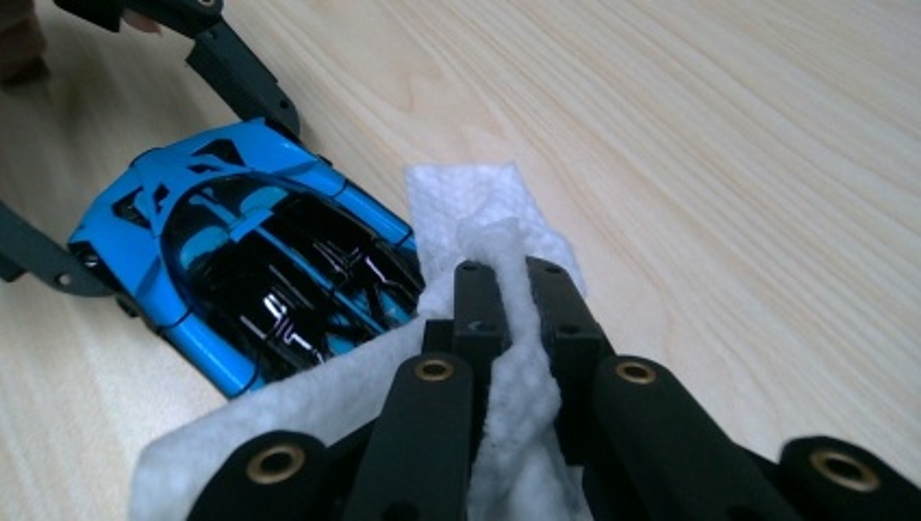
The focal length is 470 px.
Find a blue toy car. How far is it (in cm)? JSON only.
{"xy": [244, 250], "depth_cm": 11.8}
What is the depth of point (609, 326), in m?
0.14
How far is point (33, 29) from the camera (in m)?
0.16
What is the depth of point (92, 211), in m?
0.13
